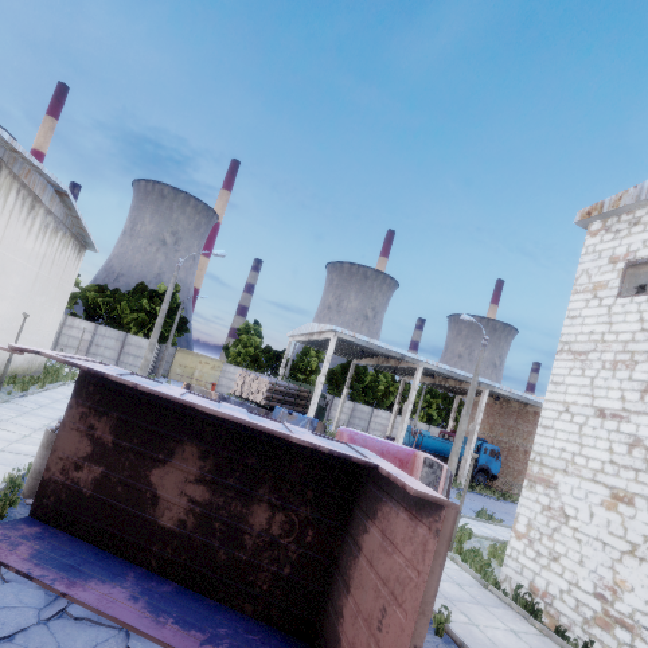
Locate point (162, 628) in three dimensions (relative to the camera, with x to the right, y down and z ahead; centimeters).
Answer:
(-220, 415, 555)

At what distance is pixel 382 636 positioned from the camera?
4.46 metres

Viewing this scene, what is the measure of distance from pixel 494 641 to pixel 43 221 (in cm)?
2179

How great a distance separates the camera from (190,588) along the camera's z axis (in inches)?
264

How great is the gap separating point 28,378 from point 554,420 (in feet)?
73.2

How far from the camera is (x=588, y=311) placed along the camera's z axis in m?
12.2

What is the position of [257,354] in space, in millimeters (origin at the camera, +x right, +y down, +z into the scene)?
(-8993, 4325, 57442)

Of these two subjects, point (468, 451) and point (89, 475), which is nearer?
point (89, 475)

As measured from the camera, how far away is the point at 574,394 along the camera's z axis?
11648 mm

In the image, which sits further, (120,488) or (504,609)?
(504,609)

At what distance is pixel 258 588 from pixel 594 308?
11136 millimetres

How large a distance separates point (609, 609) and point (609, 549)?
1209 mm

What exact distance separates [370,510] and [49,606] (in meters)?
4.51

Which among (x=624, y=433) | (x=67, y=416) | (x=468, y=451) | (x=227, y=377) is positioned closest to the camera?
(x=67, y=416)

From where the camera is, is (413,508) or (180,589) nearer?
(413,508)

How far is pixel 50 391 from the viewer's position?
2046 cm

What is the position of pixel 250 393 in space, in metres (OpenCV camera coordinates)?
(-5.13, 4.95, 29.60)

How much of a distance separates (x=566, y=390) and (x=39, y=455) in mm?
13023

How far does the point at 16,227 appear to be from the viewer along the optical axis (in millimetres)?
16653

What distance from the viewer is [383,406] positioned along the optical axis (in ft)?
207

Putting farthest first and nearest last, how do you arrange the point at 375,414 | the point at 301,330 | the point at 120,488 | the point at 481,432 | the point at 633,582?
the point at 375,414, the point at 481,432, the point at 301,330, the point at 633,582, the point at 120,488

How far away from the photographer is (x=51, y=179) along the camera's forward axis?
17.1 m

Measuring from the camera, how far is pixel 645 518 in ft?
29.4
